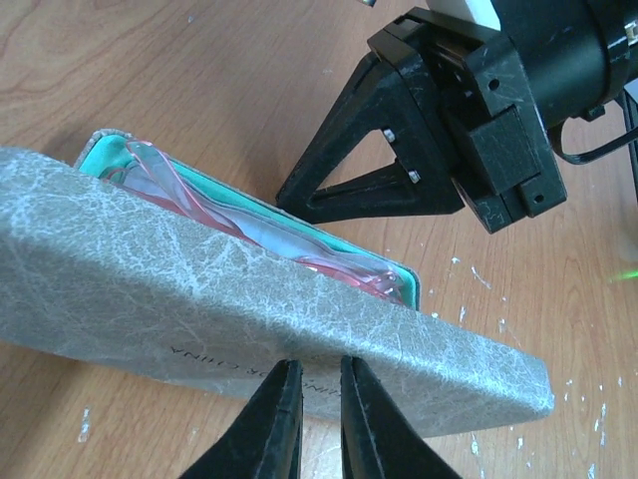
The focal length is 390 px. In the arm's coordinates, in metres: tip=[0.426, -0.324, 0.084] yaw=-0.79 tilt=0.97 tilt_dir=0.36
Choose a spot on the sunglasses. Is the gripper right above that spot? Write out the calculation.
Sunglasses: pixel (200, 205)
Going straight down, the gripper lands at: (321, 383)
Offset right in the image ≈ -0.023 m
Offset up in the image ≈ 0.069 m
Image right, in the arm's axes = (cos(yaw), sin(yaw)) = (cos(-0.79), sin(-0.79)) = (0.704, -0.710)
Image up, in the arm's axes = (-sin(yaw), cos(yaw)) = (0.710, 0.704)
Move = offset right × image right + offset up × image up = -0.023 × (0.704, -0.710) + 0.069 × (0.710, 0.704) = (0.033, 0.065) m
Target = tip + move = (0.426, -0.324) + (0.033, 0.065) = (0.459, -0.259) m
Length of the move = √(0.033² + 0.065²) = 0.073 m
Lined up (within 0.02 m)? 0.073 ≥ 0.02, so no
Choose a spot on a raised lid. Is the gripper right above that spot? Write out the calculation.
Raised lid: pixel (200, 289)
Going straight down, the gripper lands at: (321, 383)
Offset right in the image ≈ -0.035 m
Offset up in the image ≈ 0.014 m
Image right, in the arm's axes = (cos(yaw), sin(yaw)) = (cos(-0.79), sin(-0.79)) = (0.704, -0.710)
Image up, in the arm's axes = (-sin(yaw), cos(yaw)) = (0.710, 0.704)
Move = offset right × image right + offset up × image up = -0.035 × (0.704, -0.710) + 0.014 × (0.710, 0.704) = (-0.015, 0.035) m
Target = tip + move = (0.426, -0.324) + (-0.015, 0.035) = (0.411, -0.289) m
Length of the move = √((-0.015)² + 0.035²) = 0.038 m
Lined up (within 0.02 m)? 0.038 ≥ 0.02, so no
